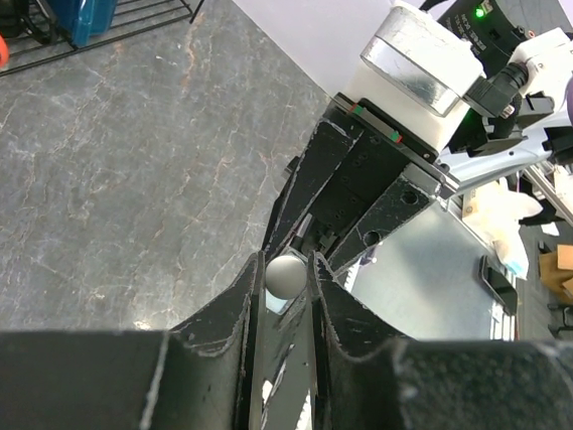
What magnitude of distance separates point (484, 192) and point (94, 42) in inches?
32.58

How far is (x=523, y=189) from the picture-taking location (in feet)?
4.35

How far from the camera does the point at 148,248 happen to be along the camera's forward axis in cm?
47.9

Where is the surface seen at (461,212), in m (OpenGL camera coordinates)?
(0.417, 0.005, -0.929)

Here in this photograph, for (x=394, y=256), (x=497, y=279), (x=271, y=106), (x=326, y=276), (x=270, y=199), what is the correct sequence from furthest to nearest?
(x=497, y=279) > (x=394, y=256) > (x=271, y=106) > (x=270, y=199) > (x=326, y=276)

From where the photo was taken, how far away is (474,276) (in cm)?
87.6

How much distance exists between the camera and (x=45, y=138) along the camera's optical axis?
45.1 cm

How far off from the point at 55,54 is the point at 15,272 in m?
0.27

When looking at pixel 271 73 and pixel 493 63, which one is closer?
pixel 493 63

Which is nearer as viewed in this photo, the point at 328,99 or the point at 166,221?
the point at 166,221

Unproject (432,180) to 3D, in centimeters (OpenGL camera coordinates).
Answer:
(7.1, 1.7, -19.0)

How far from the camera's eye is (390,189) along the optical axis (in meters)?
0.20

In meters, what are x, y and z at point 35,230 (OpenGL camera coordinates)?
(-0.264, -0.016, -0.416)

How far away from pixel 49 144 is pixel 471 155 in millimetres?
444

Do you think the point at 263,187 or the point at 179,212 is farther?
the point at 263,187

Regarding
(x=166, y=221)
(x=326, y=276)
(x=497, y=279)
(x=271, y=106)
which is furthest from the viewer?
(x=497, y=279)

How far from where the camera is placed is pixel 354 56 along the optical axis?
2.449 ft

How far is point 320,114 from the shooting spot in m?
0.76

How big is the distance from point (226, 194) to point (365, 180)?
0.37 meters

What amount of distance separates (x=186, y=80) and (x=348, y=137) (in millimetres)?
475

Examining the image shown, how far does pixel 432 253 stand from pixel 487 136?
570 mm

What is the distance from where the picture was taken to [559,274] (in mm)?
2819

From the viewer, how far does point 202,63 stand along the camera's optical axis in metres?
0.63
